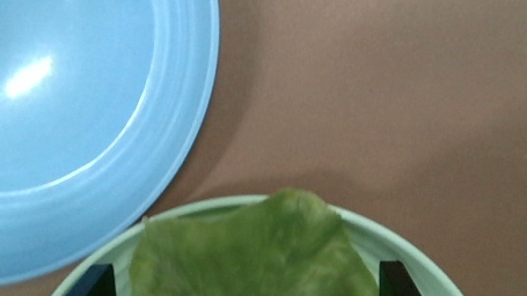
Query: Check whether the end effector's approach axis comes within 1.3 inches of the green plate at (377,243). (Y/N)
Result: N.
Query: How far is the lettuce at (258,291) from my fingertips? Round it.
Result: About 1 centimeter.
